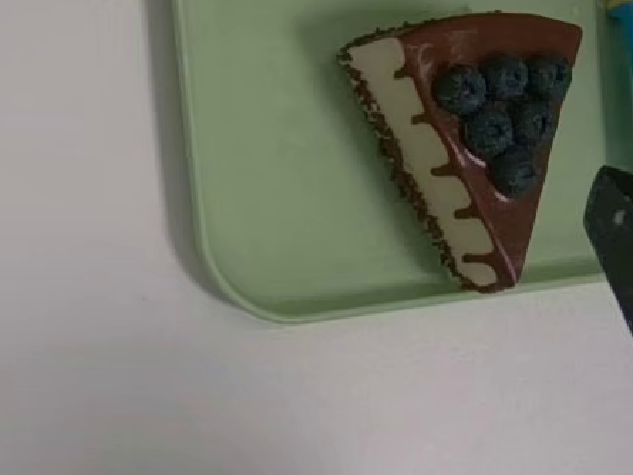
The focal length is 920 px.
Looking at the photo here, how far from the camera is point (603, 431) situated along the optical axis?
37.8 centimetres

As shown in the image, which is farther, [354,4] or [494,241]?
[354,4]

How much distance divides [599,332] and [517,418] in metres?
0.049

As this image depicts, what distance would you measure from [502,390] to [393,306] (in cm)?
6.4

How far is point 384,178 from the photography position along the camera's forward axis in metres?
0.340

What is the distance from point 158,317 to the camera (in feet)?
1.013

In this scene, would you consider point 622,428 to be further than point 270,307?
Yes

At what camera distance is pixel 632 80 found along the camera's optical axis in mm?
382

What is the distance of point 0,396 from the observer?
287mm

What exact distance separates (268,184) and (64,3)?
0.093 metres

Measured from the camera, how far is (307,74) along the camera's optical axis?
0.330m

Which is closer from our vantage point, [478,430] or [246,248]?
[246,248]

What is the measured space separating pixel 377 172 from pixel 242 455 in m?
0.112

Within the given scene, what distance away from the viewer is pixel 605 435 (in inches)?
14.90

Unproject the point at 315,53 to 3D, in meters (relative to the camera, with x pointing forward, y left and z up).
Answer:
(0.331, 0.002, 0.066)

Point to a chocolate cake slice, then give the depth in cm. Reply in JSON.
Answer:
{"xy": [474, 130], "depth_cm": 29.8}

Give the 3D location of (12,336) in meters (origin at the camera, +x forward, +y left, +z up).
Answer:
(0.289, 0.100, -0.032)

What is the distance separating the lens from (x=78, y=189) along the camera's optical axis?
0.298 m
